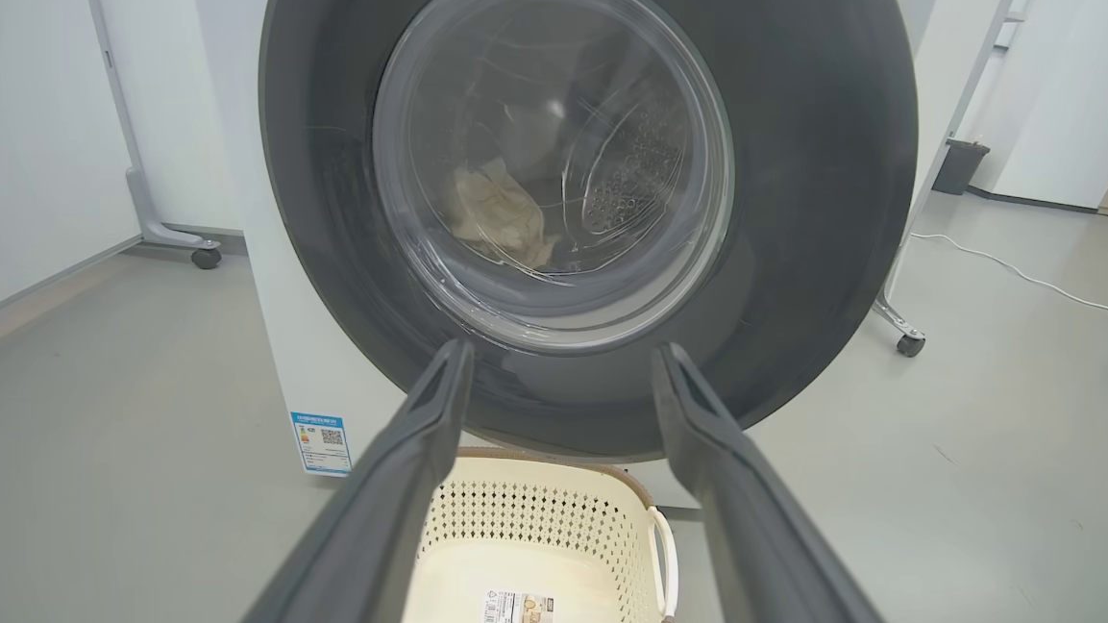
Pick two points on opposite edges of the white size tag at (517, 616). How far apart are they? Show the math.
Actual size ≈ 7.7 cm
Endpoints: (483, 616), (553, 616)
Size in the image = 553 − 483 = 70 px
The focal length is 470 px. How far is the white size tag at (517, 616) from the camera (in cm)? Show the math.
Depth = focal length × actual size ÷ size in the image = 470 × 7.7 ÷ 70 = 51.7 cm
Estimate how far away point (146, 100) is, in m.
1.115
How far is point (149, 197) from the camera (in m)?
1.241
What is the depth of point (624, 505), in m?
0.532
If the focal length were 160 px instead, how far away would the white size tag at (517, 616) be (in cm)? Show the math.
Depth = focal length × actual size ÷ size in the image = 160 × 7.7 ÷ 70 = 17.6 cm
